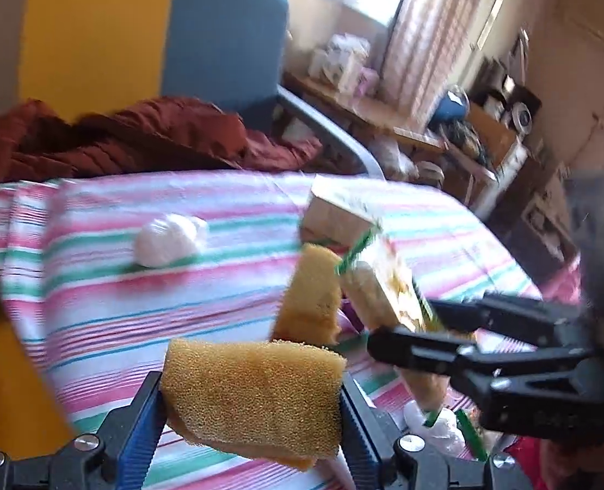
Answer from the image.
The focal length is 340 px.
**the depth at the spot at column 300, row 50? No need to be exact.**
125 cm

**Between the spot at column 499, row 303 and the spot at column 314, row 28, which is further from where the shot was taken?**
the spot at column 314, row 28

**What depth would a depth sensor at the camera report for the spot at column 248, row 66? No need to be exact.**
88 cm

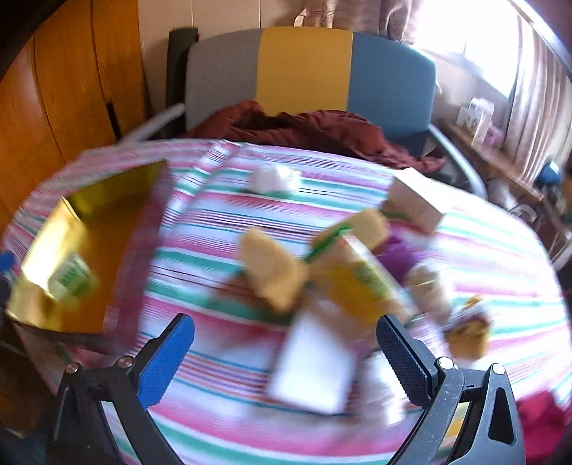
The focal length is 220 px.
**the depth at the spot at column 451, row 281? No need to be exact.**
23 cm

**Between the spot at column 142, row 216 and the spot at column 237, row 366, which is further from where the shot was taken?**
the spot at column 142, row 216

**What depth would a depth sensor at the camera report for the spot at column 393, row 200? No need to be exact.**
31 cm

